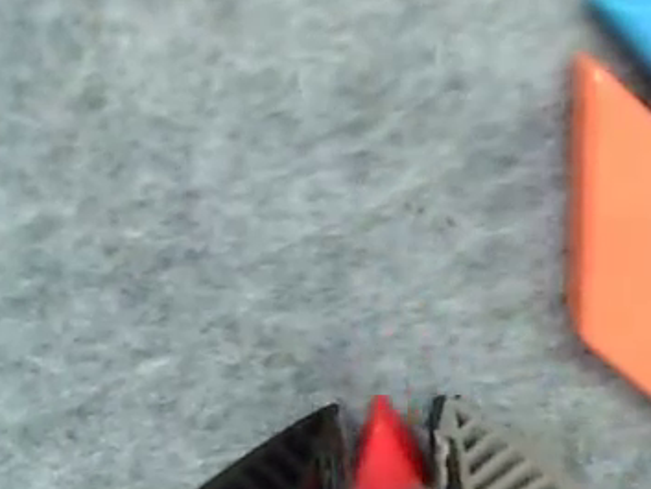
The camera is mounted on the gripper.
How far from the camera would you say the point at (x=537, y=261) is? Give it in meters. The point at (x=537, y=261) sits about 0.095 m away.
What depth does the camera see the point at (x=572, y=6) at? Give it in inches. Estimated at 3.3 in.
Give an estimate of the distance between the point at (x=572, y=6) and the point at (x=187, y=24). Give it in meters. Somewhere around 0.038 m.
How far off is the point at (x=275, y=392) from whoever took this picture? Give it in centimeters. The depth is 10.5 cm.
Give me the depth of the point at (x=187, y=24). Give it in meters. Around 0.087 m.
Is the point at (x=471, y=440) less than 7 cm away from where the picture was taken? nope
